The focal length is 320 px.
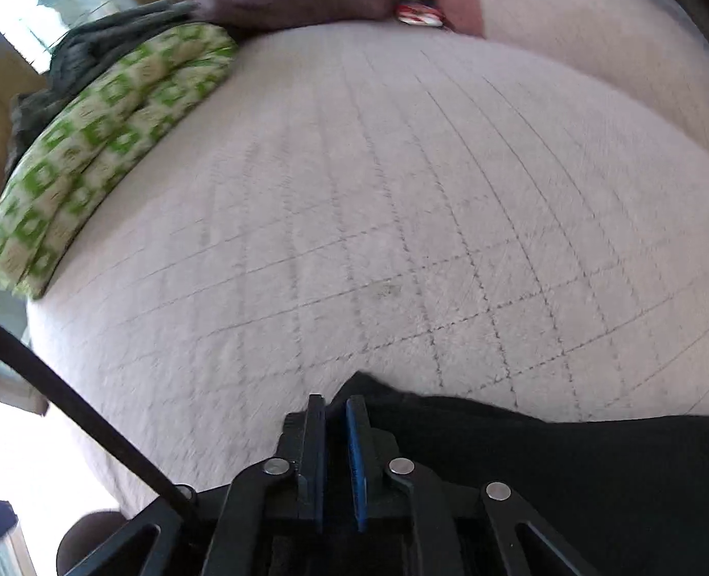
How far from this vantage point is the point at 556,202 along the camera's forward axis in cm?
17.1

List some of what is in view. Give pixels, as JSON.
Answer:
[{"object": "pants", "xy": [565, 481]}]

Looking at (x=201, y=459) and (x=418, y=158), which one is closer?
(x=201, y=459)

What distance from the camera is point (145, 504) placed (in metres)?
0.129

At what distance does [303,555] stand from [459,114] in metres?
0.312

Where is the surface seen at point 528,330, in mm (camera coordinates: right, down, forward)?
(88, 19, 142)

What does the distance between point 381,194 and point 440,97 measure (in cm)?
13.9

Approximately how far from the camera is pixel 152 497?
13.0 cm

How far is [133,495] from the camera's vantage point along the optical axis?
13.3 cm

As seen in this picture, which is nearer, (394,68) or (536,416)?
(536,416)

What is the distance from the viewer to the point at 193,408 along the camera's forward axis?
0.499ft

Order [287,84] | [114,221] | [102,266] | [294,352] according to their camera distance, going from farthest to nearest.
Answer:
[287,84] → [114,221] → [102,266] → [294,352]

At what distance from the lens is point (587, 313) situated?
13.7 centimetres

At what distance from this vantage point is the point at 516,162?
192 millimetres

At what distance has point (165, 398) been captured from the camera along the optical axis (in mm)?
158

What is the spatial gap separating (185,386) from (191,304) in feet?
0.183

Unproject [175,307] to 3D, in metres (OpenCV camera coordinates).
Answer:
(-0.121, 0.011, 0.190)

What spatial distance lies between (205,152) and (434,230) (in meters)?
0.247
